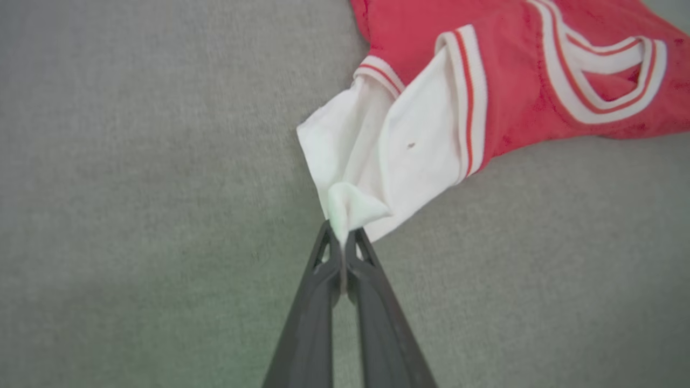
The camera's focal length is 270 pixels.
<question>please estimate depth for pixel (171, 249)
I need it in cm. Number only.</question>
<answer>14.9</answer>
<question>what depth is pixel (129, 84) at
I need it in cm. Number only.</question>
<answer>18.3</answer>
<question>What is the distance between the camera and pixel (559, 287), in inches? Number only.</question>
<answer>6.8</answer>
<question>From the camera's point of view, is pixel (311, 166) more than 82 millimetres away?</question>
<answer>yes</answer>
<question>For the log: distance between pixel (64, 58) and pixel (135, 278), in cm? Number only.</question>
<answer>18.4</answer>
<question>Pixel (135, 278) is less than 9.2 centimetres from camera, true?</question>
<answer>no</answer>
